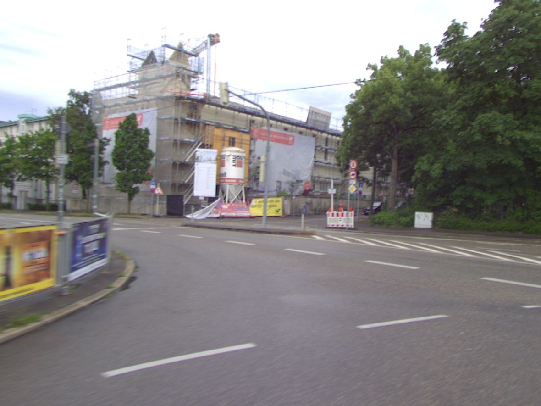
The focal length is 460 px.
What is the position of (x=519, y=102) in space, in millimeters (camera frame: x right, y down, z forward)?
(16651, -6428, 30486)

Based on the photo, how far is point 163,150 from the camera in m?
46.4

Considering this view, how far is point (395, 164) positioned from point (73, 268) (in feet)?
94.6

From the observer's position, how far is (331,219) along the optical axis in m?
29.4

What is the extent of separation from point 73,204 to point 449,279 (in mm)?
57736

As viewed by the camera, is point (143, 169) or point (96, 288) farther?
point (143, 169)

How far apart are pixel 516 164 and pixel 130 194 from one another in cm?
3180

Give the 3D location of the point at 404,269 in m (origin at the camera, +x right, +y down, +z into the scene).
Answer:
(2.90, 1.40, 9.78)

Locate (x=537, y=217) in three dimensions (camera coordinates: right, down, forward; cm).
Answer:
(1571, 82, 2661)

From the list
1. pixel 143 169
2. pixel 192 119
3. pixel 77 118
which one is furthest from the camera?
pixel 77 118

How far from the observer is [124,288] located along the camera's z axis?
7.70 meters

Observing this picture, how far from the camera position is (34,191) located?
221 ft

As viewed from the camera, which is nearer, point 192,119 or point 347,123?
point 347,123

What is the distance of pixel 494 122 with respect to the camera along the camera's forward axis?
24946 millimetres

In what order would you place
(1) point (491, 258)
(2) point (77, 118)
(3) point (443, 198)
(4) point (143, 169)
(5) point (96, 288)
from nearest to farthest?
(5) point (96, 288)
(1) point (491, 258)
(3) point (443, 198)
(4) point (143, 169)
(2) point (77, 118)

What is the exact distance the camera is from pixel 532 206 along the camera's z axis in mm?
28021

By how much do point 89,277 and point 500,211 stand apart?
1099 inches

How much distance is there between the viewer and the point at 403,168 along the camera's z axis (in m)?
36.2

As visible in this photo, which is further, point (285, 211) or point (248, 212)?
point (285, 211)

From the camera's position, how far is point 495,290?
763cm

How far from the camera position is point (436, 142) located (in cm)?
3898

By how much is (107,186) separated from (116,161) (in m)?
10.6

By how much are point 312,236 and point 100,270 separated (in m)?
10.4
